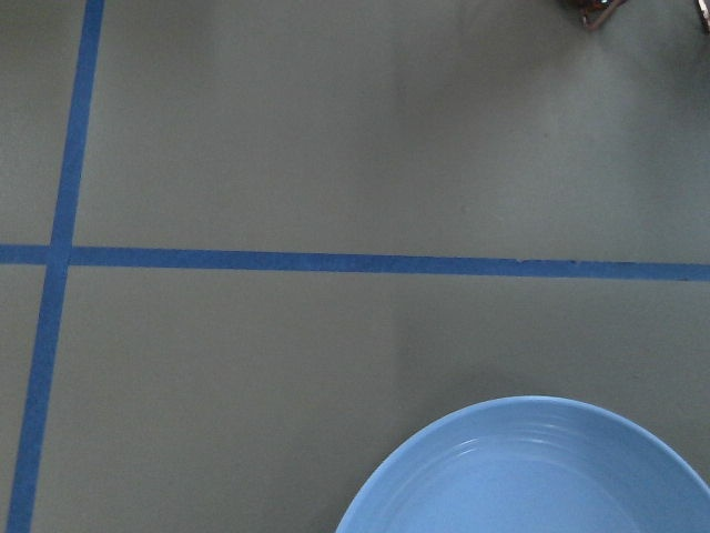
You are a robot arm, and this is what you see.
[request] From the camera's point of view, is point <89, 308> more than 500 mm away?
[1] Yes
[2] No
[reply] 2
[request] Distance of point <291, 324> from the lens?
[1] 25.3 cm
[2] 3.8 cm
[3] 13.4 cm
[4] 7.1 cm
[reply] 1
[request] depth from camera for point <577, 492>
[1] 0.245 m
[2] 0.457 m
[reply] 1
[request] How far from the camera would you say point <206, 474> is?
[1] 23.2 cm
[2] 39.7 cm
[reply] 1
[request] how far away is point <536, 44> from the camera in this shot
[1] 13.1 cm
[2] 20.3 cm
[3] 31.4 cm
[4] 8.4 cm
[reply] 3
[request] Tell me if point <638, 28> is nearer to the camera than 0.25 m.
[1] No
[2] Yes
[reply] 1
